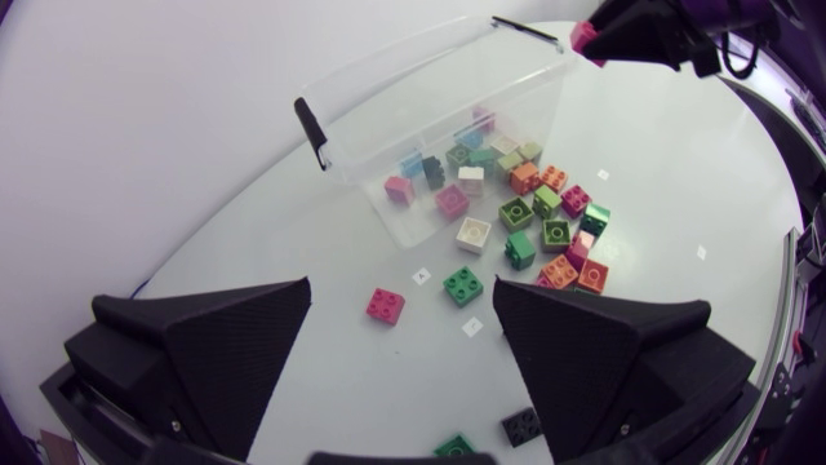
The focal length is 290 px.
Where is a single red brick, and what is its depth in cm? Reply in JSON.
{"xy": [385, 306], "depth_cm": 30.3}
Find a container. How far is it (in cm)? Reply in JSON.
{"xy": [389, 96], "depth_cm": 36.8}
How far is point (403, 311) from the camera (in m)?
0.32
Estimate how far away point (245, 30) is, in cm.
36.8
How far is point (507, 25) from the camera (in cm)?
29.9
